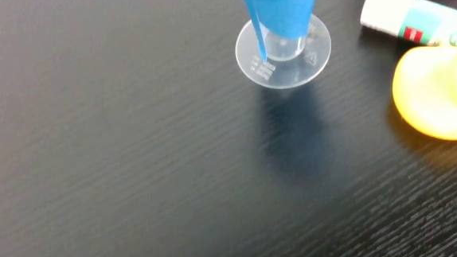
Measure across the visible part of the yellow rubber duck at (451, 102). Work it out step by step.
Physical size ≈ 4.3 cm
Opposite edges: (451, 46), (451, 139)
Apparent size = 139 - 46 = 93 px
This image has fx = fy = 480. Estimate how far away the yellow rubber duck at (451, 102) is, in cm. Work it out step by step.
Distance = focal length × physical size / apparent size = 480 × 4.3 / 93 = 22.2 cm
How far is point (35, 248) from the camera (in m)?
0.233
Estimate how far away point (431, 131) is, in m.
0.226
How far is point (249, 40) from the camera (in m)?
0.271
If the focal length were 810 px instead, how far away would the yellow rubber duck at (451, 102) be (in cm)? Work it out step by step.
Distance = focal length × physical size / apparent size = 810 × 4.3 / 93 = 37.5 cm
